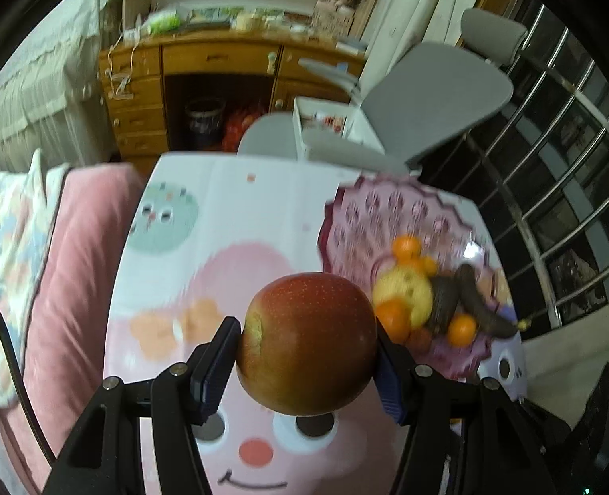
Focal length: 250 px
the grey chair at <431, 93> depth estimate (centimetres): 49.7
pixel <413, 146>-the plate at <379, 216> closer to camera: plate at <379, 216>
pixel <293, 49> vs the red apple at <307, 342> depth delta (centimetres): 64.5
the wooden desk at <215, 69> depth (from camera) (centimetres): 76.2
